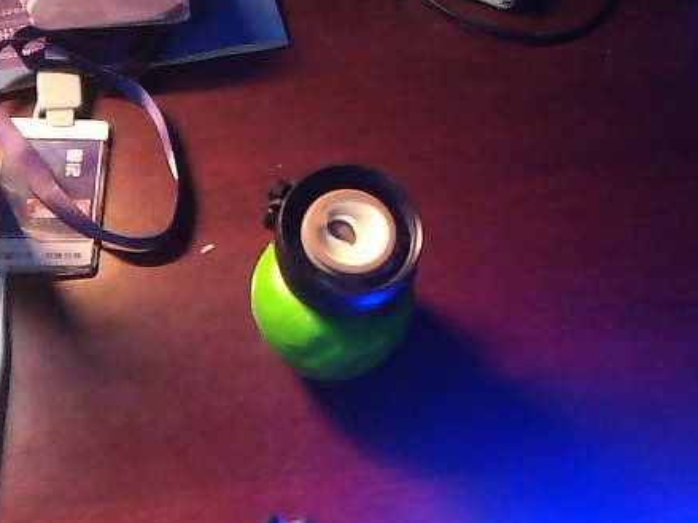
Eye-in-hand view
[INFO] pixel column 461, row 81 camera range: 492 mm
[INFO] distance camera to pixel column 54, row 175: 434 mm
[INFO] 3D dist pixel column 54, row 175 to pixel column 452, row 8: 298 mm
